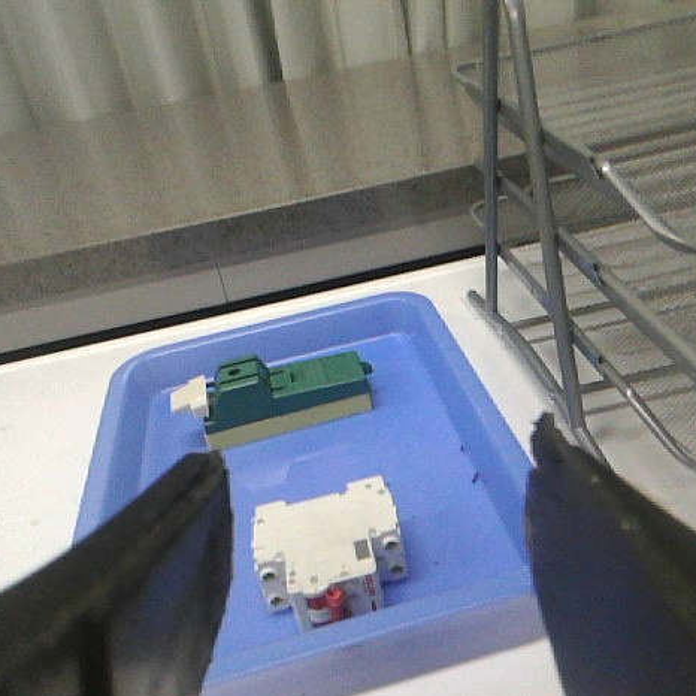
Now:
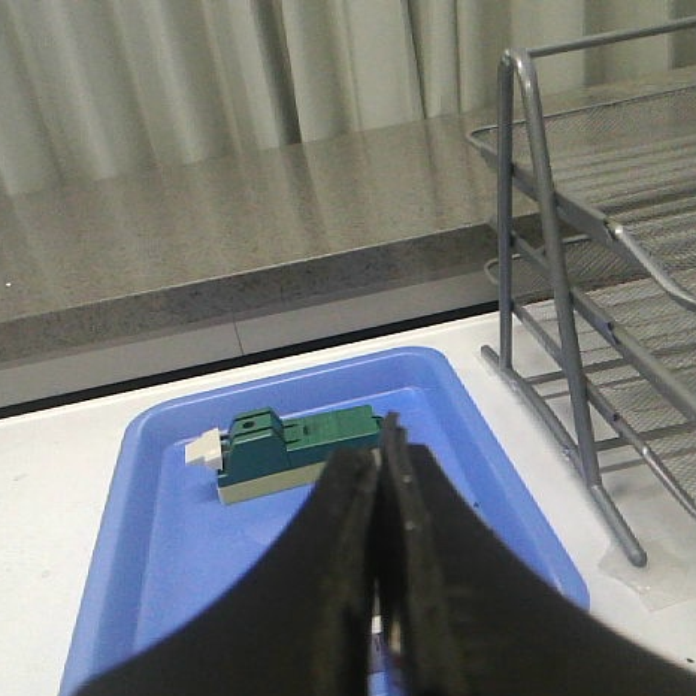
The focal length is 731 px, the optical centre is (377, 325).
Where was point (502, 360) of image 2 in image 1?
[488, 305]
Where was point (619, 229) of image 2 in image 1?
[606, 166]
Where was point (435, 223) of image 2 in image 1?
[421, 164]
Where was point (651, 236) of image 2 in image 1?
[639, 175]
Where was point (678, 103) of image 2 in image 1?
[670, 37]
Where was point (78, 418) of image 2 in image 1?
[62, 367]
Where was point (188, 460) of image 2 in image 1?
[174, 408]
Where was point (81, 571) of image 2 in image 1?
[70, 518]
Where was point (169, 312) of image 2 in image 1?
[151, 259]
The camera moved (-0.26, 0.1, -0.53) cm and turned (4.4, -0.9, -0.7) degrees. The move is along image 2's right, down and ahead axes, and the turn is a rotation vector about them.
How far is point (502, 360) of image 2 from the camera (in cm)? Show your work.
Same point in image 1: (488, 305)
Lens distortion: small
Without the rotation = (488, 305) rotated by (-4.4, 0.9, 0.7) degrees = (500, 363)
Shift in y = 363 − 360 = 3 px, too small to triangulate
Depth by eye ≈ 60.6 cm
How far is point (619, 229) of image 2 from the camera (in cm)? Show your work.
Same point in image 1: (606, 166)
Lens distortion: small
Without the rotation = (606, 166) rotated by (-4.4, 0.9, 0.7) degrees = (617, 226)
Shift in y = 226 − 229 = -3 px, too small to triangulate
Depth by eye ≈ 35.9 cm
